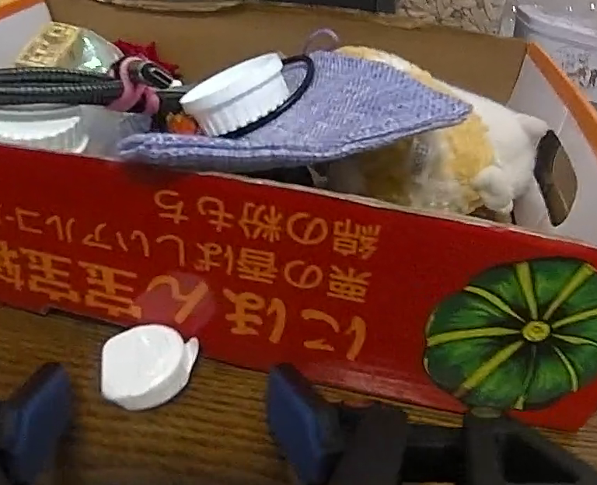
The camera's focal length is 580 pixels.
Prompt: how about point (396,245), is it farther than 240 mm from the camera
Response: No

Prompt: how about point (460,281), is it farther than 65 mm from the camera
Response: Yes

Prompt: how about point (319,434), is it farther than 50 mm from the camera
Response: Yes

